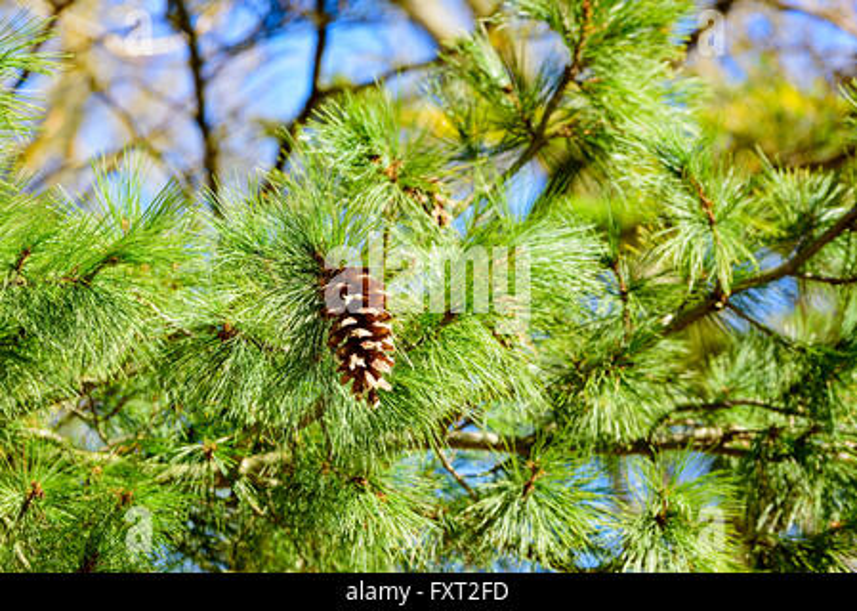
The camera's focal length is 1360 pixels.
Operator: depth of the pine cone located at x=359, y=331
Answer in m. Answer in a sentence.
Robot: The pine cone located at x=359, y=331 is at a depth of 1.013 m.
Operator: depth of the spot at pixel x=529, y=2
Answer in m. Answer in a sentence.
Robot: The spot at pixel x=529, y=2 is at a depth of 1.342 m.
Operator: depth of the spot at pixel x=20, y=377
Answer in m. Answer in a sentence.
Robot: The spot at pixel x=20, y=377 is at a depth of 1.161 m.
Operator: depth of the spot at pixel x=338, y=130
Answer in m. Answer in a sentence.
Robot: The spot at pixel x=338, y=130 is at a depth of 1.154 m.
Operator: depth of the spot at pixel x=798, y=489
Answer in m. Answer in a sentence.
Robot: The spot at pixel x=798, y=489 is at a depth of 1.403 m.
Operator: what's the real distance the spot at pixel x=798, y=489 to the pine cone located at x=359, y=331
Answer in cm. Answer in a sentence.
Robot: The direct distance between the spot at pixel x=798, y=489 and the pine cone located at x=359, y=331 works out to 60.8 cm.
